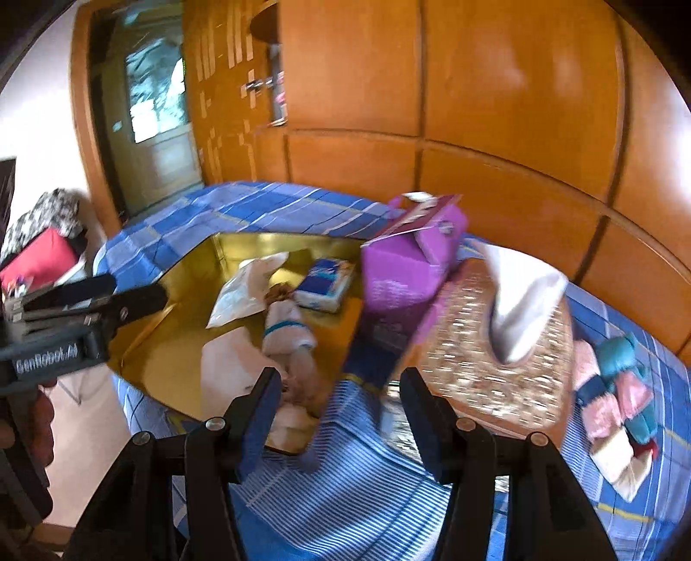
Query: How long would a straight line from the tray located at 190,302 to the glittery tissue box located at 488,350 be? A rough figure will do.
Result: 37cm
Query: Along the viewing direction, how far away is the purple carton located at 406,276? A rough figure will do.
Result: 20cm
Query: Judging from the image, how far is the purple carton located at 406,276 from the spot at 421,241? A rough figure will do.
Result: 3cm
